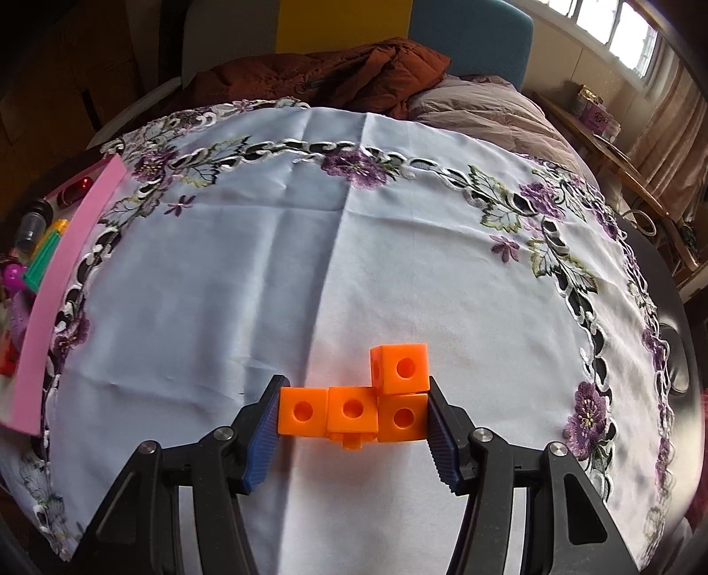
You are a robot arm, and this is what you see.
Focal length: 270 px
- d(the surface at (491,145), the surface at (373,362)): 0.336 m.
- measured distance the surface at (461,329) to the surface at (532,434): 0.081 m.
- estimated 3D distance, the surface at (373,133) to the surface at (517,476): 0.304 m.
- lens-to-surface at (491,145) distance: 0.273 m.
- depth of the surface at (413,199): 0.201 m.
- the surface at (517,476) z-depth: 0.061 m.
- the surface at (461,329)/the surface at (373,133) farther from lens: The surface at (373,133).
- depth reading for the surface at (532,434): 0.124 m.
